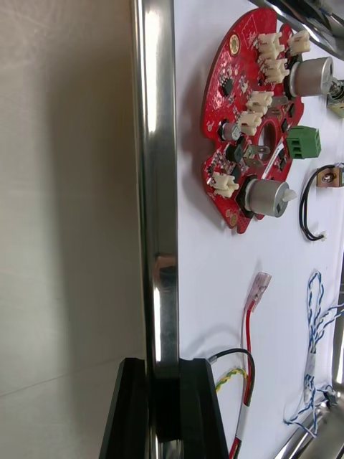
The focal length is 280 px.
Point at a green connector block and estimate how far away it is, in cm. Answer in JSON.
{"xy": [300, 142], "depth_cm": 20.4}
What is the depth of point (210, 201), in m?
0.19
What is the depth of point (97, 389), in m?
0.16
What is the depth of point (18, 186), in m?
0.12
